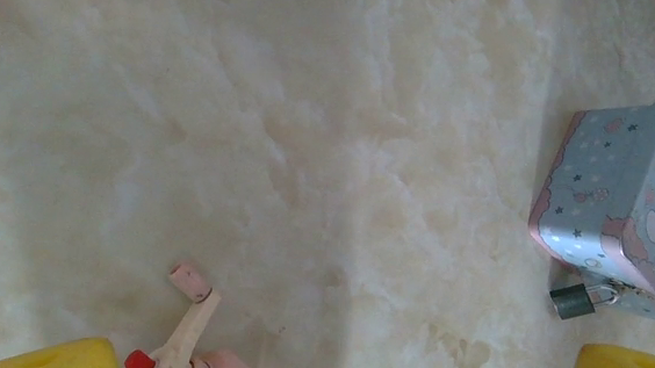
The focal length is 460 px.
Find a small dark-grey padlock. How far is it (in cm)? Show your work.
Location: (573, 301)
Edge pixels: (555, 305), (617, 291)
Size in the image = √((617 - 555)² + (305 - 291)²) = 64 px
Real size ≈ 5.1 cm
Distance from the camera = focal length × real size / size in the image = 460 × 5.1 / 64 = 36.7 cm
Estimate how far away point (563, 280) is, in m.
0.405
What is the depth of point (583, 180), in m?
0.352
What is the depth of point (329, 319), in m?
0.273
